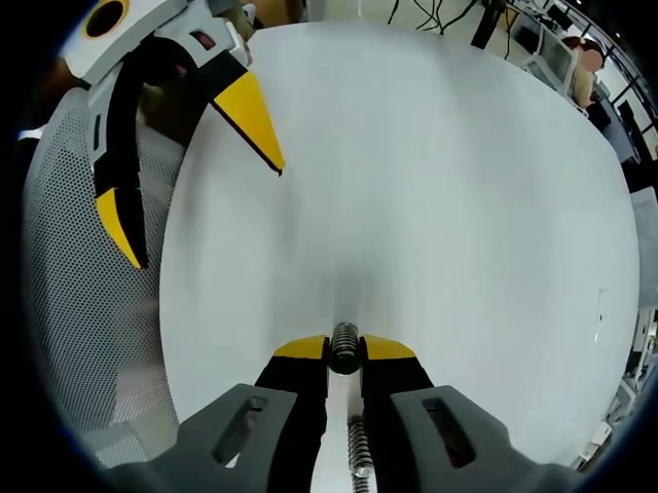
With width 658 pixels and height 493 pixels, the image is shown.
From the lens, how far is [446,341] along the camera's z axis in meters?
0.133

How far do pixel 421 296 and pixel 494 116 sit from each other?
0.748 feet

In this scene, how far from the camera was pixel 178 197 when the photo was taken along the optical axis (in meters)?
0.157

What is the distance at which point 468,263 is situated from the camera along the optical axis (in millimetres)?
144

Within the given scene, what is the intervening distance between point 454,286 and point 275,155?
0.143 metres

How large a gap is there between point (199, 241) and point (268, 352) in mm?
101

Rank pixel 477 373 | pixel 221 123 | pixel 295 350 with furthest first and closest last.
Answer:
pixel 221 123 → pixel 477 373 → pixel 295 350

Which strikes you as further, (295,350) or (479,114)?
(479,114)

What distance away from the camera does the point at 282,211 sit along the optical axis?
15.3 cm

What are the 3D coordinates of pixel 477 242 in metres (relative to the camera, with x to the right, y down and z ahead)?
(0.110, 0.001, 0.147)

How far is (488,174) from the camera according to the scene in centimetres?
15.9

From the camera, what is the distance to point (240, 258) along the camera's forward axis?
0.480ft

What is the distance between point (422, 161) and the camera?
16.0cm

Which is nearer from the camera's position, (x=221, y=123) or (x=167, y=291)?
(x=167, y=291)

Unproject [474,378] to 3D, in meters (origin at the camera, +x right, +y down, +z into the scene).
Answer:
(0.111, 0.111, 0.125)

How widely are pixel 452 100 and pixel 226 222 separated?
0.840 feet

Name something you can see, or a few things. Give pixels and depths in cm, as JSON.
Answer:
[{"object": "spring", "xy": [344, 346], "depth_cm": 9.8}]

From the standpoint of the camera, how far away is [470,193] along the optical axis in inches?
6.09
